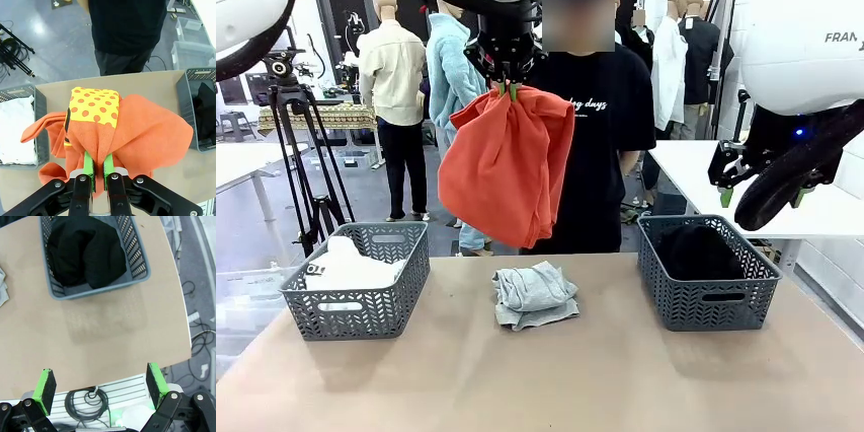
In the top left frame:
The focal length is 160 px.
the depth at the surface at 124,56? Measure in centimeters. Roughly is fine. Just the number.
75
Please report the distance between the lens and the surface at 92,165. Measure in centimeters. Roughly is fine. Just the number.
12
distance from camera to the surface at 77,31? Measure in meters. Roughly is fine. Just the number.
1.70
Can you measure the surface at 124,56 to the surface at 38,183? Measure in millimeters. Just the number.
694
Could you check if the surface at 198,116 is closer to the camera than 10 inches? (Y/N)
N
